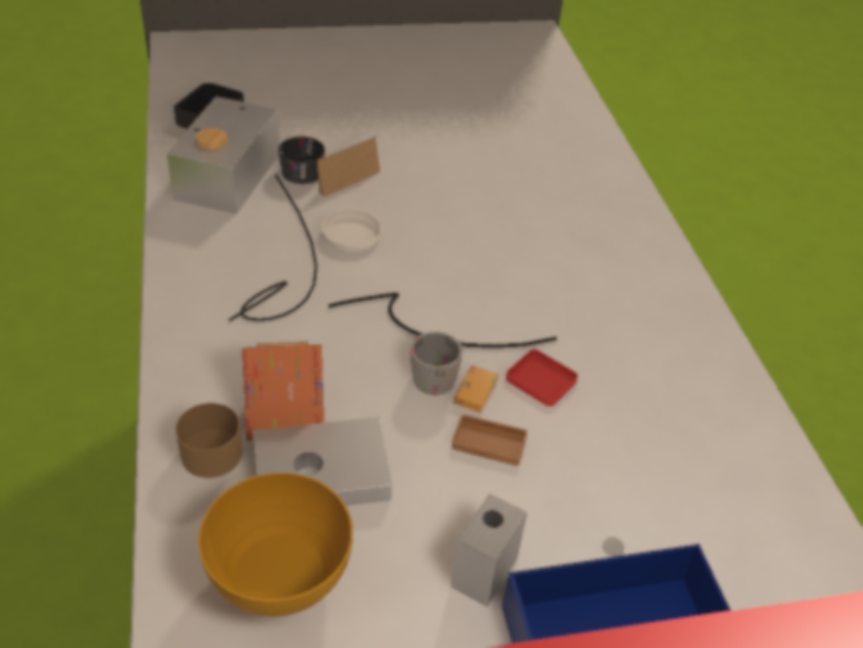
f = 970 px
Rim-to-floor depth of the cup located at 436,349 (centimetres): 4.7 cm
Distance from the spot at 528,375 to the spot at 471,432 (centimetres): 11.5 cm
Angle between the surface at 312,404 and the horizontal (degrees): 59 degrees
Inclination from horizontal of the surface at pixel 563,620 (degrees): 0 degrees
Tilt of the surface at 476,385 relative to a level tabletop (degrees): 0 degrees
